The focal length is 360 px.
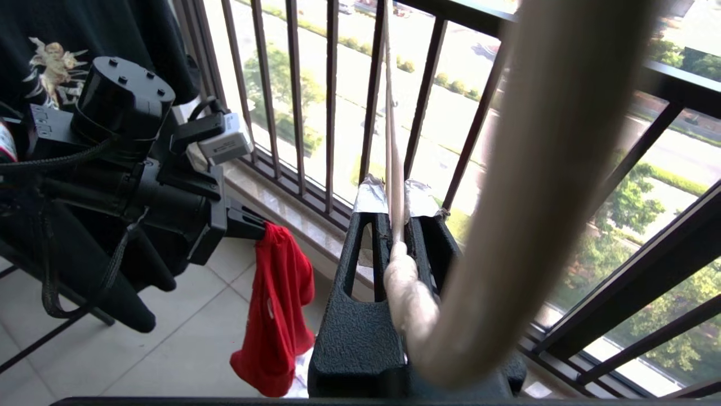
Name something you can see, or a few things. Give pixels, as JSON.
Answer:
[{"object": "wire", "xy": [395, 168]}]

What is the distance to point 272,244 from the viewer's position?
39.5cm

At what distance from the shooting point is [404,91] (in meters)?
0.83

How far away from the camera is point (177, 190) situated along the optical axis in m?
0.32
